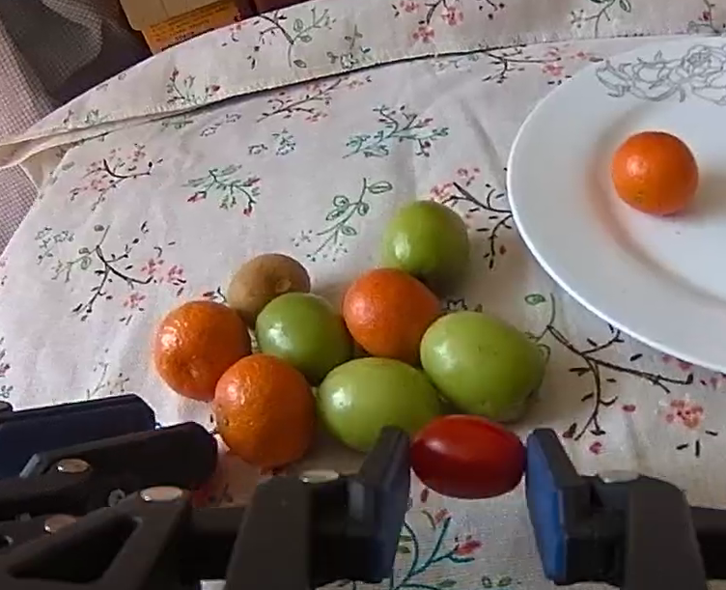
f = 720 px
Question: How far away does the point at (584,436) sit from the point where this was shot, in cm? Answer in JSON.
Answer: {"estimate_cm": 18.7}

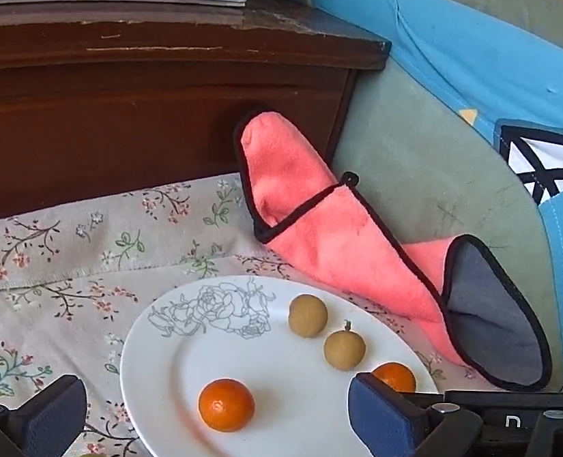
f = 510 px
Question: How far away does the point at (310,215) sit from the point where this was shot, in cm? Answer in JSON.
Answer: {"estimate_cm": 42.8}

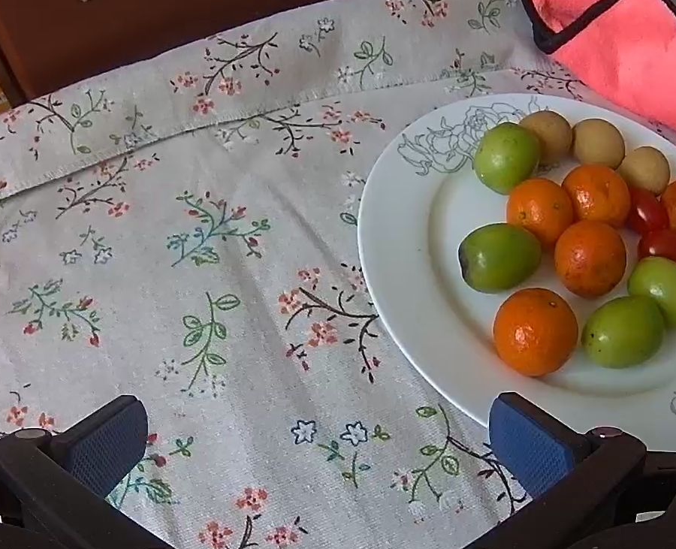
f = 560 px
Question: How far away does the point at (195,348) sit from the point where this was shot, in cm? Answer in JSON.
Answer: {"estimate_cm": 22.1}

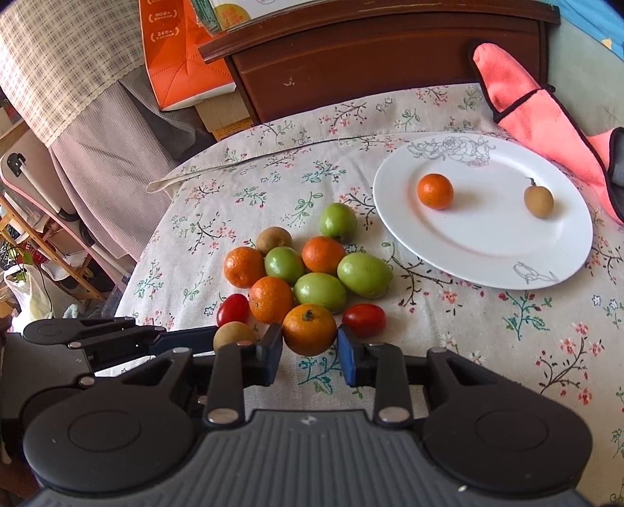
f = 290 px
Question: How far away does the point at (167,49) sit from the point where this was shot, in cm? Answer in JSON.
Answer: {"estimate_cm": 37.4}

